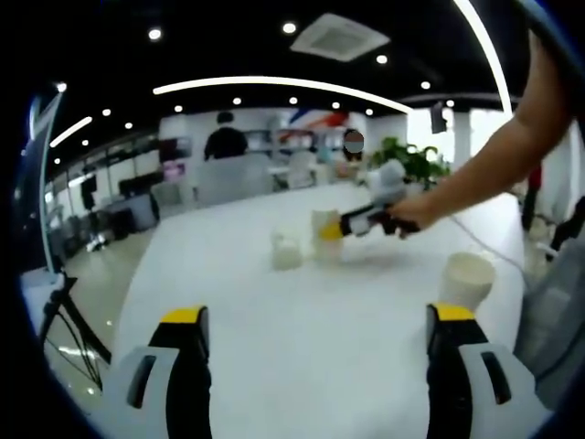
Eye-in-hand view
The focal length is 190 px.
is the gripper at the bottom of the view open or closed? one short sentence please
it's open, with its two jaws spread wide apart.
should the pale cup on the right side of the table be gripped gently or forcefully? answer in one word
gently
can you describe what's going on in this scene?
it's an office-like room with a big white table that has a few pale containers on it. an arm reaches in from the right, holding a gripper tool with a yellow tip up to one of them. there are green plants and people in the background.
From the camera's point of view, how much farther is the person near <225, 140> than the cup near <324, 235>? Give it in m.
Taking the cup near <324, 235> as the reference, the person near <225, 140> is farther away by 1.65 meters.
